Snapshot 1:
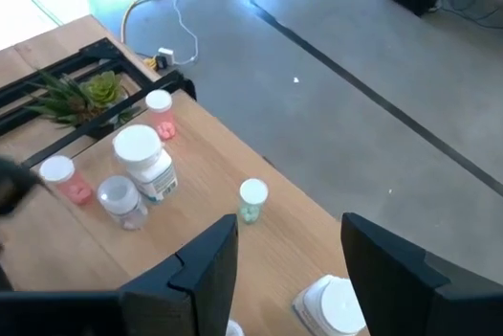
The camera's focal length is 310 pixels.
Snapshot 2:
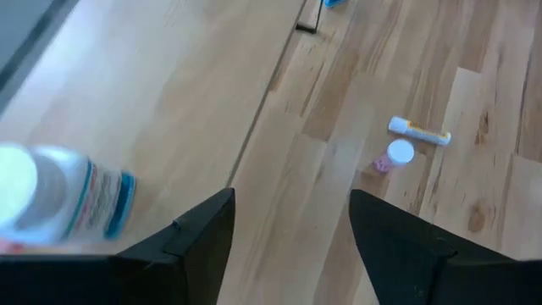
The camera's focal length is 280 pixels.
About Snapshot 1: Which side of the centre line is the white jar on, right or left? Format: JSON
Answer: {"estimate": "left"}
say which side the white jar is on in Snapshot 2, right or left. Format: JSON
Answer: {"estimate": "left"}
